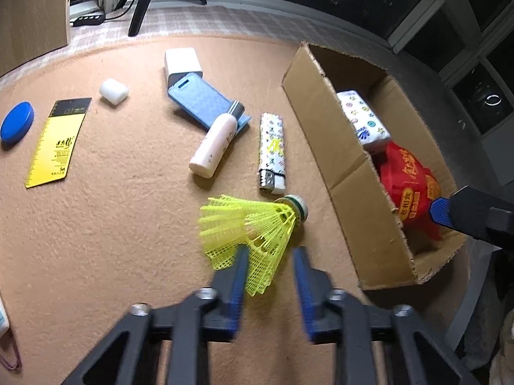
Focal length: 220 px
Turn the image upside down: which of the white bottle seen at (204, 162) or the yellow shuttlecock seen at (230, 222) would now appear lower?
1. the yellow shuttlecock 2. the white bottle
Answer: 2
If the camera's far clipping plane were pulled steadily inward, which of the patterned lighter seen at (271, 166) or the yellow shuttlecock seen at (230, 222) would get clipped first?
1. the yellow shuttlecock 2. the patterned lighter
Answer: 2
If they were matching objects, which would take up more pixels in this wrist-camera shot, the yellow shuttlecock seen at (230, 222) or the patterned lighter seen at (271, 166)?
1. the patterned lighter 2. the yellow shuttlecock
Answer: 2
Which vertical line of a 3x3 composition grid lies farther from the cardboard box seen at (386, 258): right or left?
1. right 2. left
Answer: 2
